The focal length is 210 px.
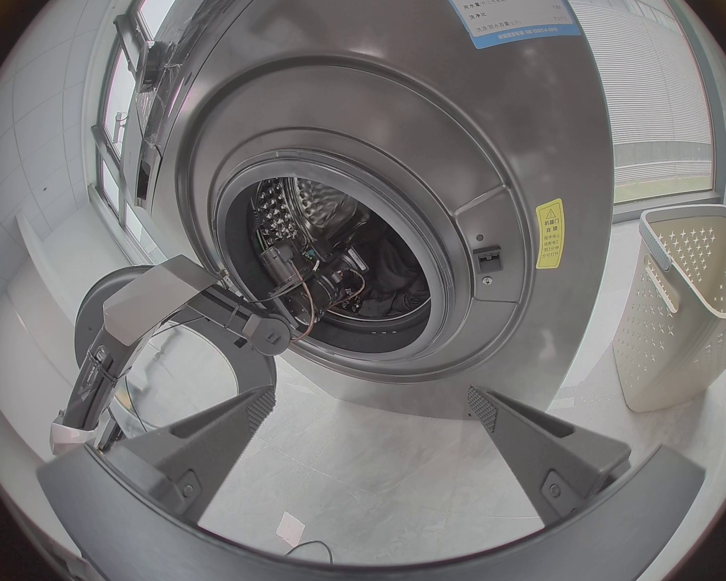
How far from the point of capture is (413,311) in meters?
0.326

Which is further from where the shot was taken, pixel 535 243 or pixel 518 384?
pixel 518 384

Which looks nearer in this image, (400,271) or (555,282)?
(555,282)

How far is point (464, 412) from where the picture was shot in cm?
39.7

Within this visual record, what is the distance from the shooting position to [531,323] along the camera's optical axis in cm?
16.5

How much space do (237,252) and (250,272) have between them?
43mm

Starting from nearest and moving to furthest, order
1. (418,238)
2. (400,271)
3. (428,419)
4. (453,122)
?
(453,122) < (418,238) < (400,271) < (428,419)

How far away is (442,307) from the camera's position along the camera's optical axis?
0.646 feet

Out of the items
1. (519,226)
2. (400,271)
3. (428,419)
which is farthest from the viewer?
(428,419)

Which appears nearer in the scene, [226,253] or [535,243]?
[535,243]

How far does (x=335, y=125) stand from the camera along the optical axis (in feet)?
0.379

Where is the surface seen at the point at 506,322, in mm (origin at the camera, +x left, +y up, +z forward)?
(-140, -33, 179)

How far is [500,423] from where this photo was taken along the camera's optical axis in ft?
0.221

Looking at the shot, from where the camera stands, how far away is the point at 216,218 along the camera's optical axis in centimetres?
22.1

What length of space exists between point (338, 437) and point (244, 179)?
0.669m

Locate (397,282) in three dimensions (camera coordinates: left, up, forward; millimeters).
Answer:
(-55, 12, 334)

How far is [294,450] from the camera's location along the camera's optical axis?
0.574 metres

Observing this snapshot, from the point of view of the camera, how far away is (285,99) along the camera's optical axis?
107 mm

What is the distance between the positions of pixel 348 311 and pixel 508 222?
0.305 m

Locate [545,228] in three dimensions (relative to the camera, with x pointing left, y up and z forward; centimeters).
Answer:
(-12.0, 4.0, 10.7)

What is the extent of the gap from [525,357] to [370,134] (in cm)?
27.4

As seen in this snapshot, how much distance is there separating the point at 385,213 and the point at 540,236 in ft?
0.369

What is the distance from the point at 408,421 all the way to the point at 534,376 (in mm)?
383
